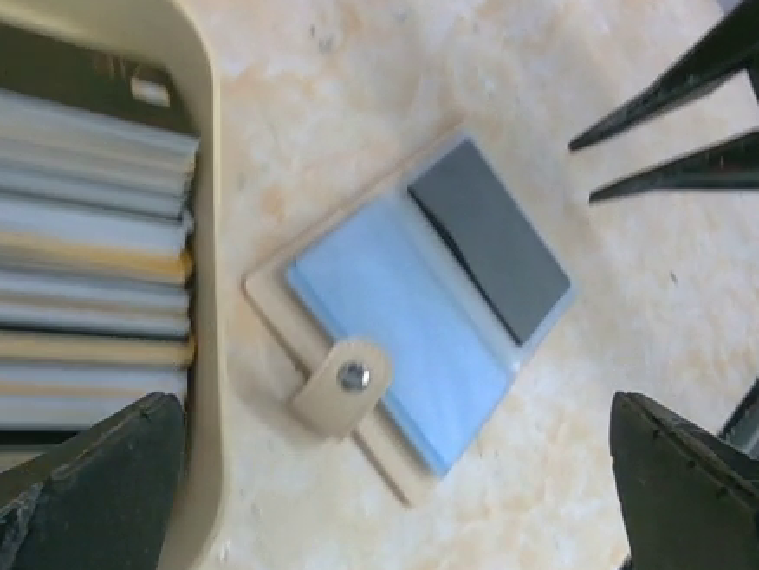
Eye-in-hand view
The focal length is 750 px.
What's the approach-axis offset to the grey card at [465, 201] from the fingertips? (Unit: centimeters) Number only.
17.2

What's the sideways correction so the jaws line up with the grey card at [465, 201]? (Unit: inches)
1.2 right

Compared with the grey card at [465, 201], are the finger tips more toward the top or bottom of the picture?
bottom

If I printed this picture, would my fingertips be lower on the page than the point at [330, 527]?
no

